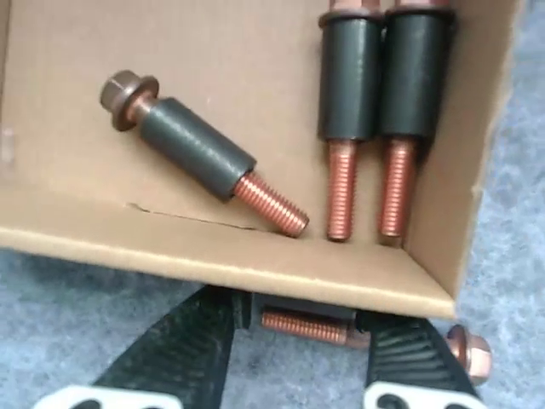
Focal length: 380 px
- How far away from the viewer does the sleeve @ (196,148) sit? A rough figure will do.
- 12 centimeters
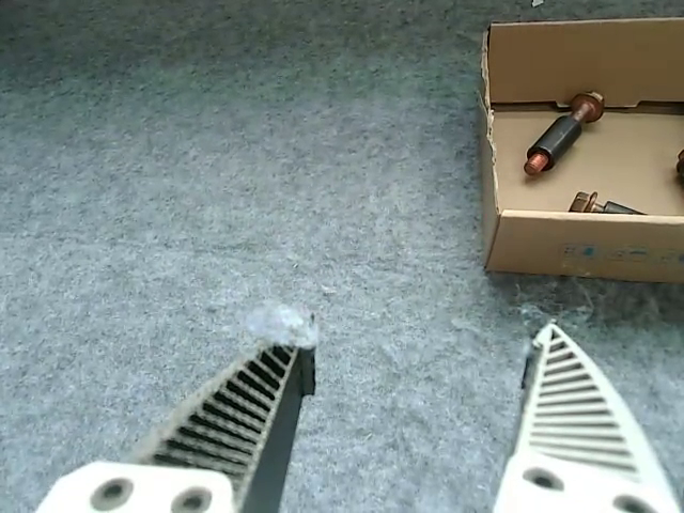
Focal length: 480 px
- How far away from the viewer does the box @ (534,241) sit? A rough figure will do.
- 23 centimeters
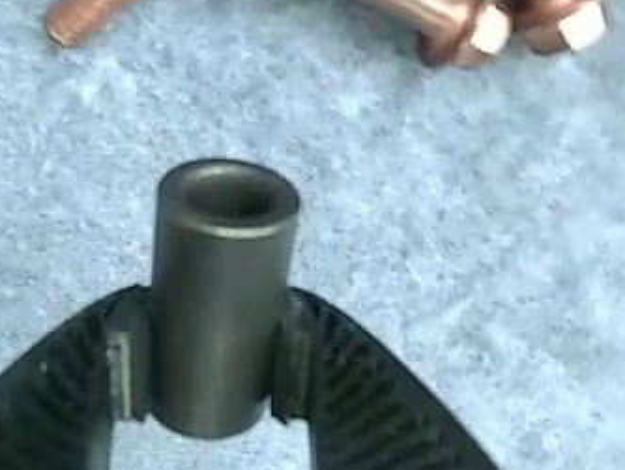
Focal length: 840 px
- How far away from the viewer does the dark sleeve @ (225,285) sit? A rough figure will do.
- 11 centimeters
